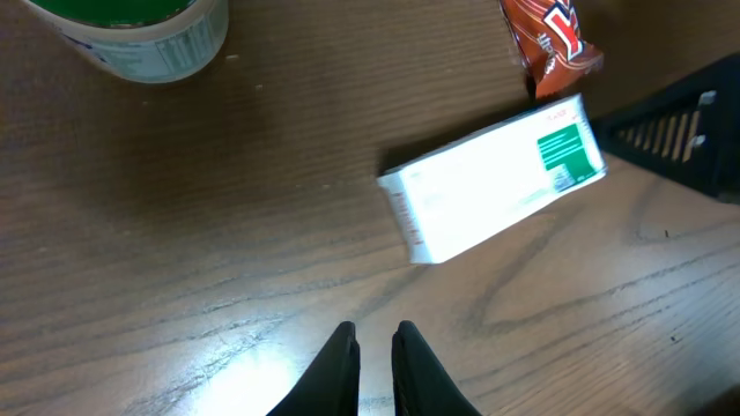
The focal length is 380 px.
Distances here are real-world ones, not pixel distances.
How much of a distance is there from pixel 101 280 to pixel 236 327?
0.201 feet

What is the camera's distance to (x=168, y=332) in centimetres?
17.0

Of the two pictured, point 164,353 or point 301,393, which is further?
point 164,353

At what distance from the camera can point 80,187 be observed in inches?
6.25

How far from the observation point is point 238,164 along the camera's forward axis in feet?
0.588

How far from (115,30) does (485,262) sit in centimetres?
20.1

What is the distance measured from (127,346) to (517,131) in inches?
8.64

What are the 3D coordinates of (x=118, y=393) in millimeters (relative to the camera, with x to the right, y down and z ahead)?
(-112, 81, 163)

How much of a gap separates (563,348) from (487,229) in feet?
0.360

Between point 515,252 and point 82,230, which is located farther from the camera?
point 515,252

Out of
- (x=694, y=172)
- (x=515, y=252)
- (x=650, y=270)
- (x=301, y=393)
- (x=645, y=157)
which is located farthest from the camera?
(x=650, y=270)

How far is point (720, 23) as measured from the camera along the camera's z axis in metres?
0.294

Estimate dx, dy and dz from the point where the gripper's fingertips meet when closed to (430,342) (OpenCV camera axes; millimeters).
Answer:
(34, 42, 117)

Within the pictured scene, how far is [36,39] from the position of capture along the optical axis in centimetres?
15.4

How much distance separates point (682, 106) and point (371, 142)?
16.1 centimetres

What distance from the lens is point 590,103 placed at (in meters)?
0.250

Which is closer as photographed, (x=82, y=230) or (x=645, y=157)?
(x=82, y=230)

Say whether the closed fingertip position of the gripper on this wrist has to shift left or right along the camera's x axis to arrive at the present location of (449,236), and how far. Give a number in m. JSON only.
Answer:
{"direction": "right", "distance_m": 0.040}

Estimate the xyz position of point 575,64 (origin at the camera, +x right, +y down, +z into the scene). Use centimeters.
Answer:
(12.2, -8.8, 22.5)

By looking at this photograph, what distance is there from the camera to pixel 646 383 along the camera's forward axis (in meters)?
0.268

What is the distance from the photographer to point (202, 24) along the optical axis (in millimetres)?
134

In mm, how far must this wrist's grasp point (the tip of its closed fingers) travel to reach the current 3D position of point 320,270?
100

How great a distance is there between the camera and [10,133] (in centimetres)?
15.1

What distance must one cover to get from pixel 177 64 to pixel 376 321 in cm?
15.2

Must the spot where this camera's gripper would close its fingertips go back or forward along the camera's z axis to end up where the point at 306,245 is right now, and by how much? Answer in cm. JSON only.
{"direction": "forward", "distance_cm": 9.4}

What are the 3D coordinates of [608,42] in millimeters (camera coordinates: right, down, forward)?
(162, -115, 256)

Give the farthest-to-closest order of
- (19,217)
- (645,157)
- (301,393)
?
(645,157), (19,217), (301,393)
